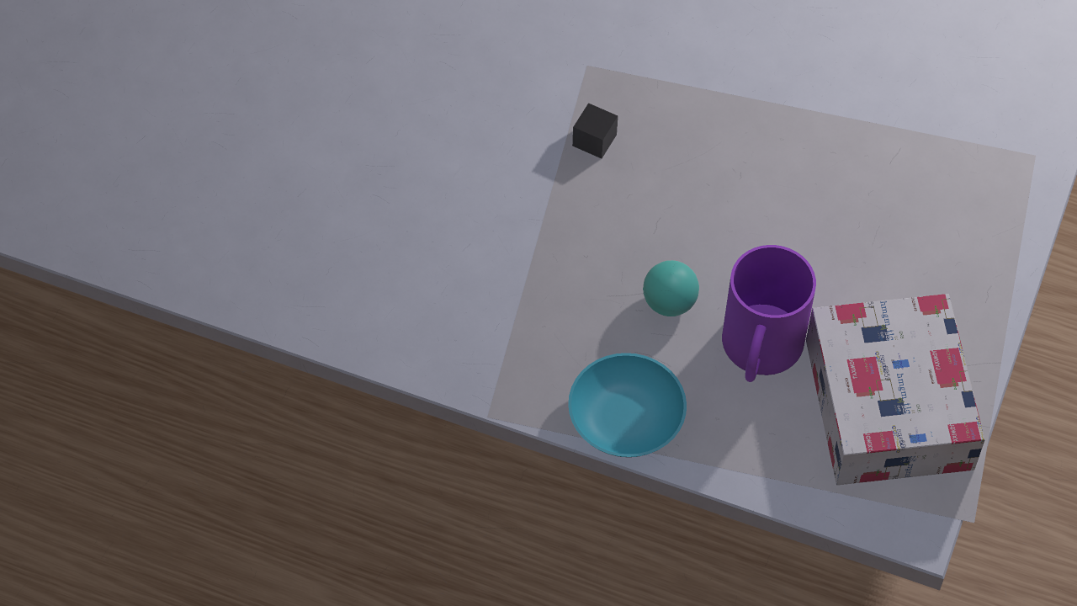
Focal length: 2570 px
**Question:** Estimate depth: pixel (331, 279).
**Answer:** 8.6 ft

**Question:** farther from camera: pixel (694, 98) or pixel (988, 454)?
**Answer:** pixel (988, 454)

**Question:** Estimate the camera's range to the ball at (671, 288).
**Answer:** 8.4 ft

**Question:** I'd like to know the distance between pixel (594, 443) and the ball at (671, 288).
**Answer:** 0.6 ft

